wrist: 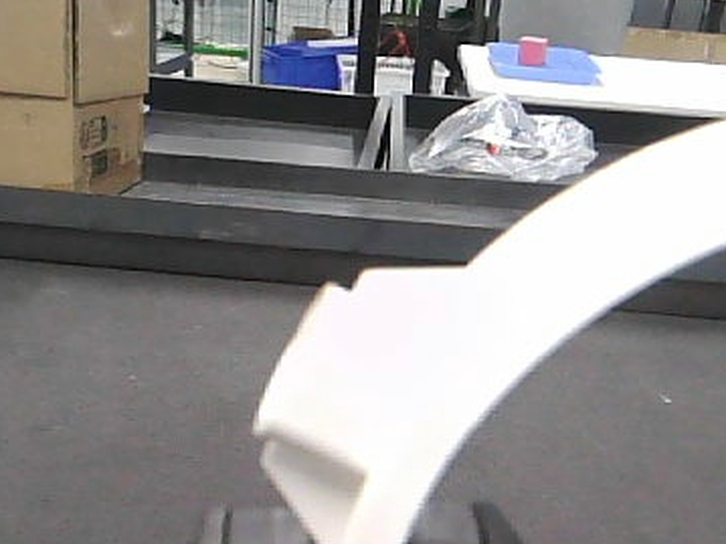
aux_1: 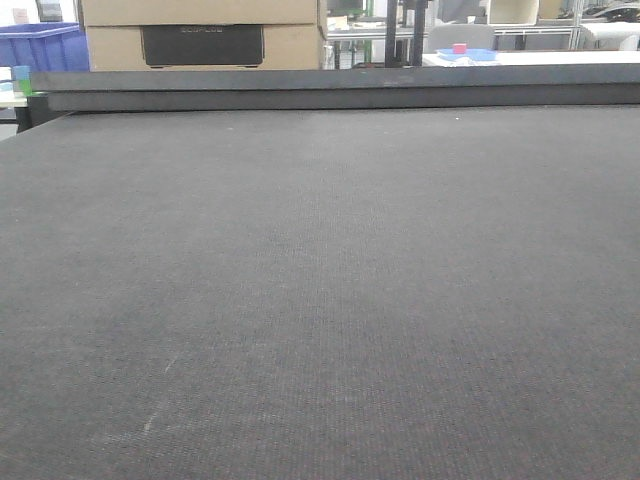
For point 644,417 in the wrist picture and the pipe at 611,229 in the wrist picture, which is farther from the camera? That would be point 644,417 in the wrist picture.
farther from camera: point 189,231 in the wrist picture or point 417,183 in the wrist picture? That's point 417,183 in the wrist picture.
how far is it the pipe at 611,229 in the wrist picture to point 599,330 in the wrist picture The distance is about 86.9 cm.
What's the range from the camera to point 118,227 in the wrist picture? 96.4 cm from the camera.
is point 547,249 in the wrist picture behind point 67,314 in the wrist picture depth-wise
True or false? False.
